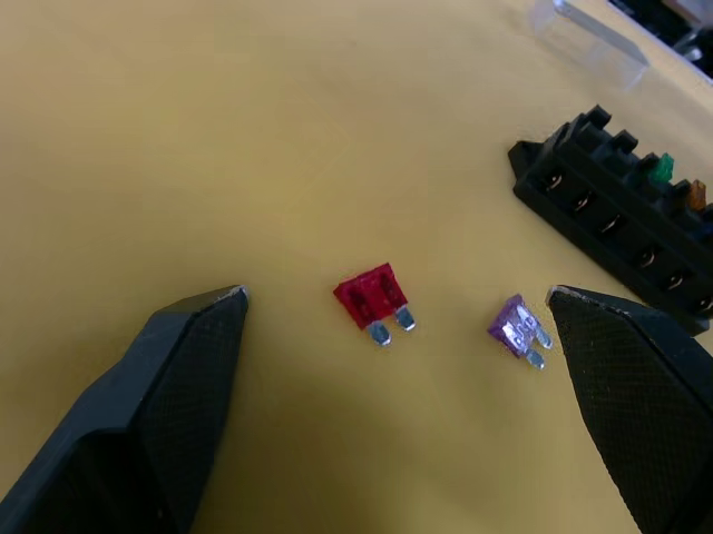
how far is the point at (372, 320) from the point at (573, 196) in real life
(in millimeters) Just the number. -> 113
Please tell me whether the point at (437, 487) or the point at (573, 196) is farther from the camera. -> point at (573, 196)
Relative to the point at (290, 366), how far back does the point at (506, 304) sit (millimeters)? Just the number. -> 38
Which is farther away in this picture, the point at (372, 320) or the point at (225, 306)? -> point at (372, 320)
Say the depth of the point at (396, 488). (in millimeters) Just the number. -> 91
